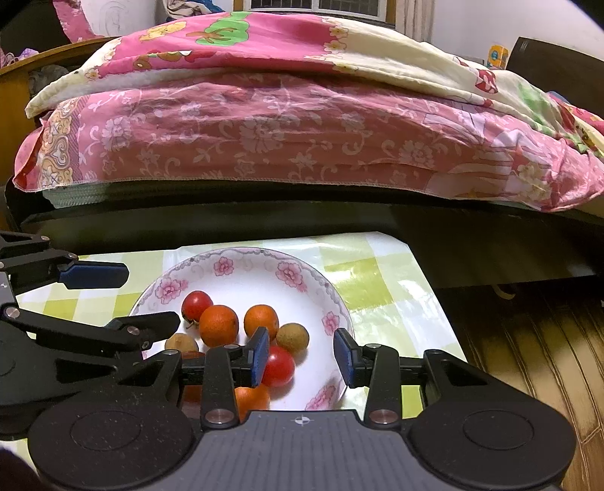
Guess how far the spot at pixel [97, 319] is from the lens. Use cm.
22.2 cm

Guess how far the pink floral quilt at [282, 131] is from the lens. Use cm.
24.5 cm

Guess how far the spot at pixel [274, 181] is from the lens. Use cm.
28.0 cm

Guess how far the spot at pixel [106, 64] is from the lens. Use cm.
20.6 cm

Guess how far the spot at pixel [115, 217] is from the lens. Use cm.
27.0 cm

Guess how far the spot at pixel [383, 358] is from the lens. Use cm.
8.9 cm

